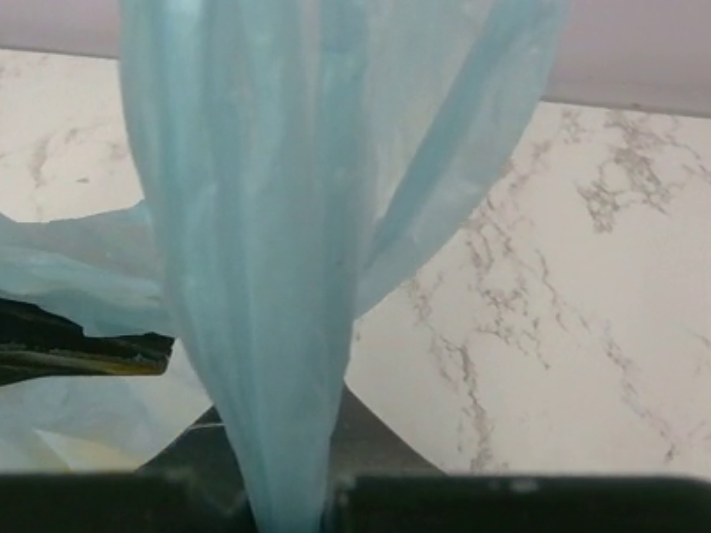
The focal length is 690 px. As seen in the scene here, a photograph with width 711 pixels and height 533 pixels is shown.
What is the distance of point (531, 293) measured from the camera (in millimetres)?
497

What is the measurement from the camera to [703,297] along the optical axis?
48.2 centimetres

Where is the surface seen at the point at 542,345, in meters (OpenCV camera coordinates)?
(0.124, 0.052, 0.472)

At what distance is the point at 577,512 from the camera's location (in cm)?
3.4

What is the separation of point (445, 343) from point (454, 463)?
8.5cm

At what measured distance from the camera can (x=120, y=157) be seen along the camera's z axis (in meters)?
0.630

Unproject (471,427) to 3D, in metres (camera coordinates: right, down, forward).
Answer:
(0.072, 0.101, 0.442)

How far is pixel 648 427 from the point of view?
432 millimetres

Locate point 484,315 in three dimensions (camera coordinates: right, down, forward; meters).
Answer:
(0.089, 0.034, 0.491)

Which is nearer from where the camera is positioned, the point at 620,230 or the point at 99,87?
the point at 620,230

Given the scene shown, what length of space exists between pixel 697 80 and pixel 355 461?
1.961 feet

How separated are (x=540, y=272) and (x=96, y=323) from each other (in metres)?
0.409

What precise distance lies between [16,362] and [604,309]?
417 millimetres

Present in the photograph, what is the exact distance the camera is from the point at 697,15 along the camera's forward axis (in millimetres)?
536

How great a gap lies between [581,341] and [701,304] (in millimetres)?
85

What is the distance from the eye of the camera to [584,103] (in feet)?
2.035

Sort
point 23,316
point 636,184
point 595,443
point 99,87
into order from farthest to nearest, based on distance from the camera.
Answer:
point 99,87 → point 636,184 → point 595,443 → point 23,316

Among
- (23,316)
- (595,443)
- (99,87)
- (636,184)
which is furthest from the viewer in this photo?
(99,87)

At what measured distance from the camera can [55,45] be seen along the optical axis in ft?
2.509

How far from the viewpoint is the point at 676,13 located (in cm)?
54.0

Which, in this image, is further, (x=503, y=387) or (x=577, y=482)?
(x=503, y=387)

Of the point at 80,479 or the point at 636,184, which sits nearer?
the point at 80,479

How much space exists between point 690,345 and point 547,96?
0.867 feet
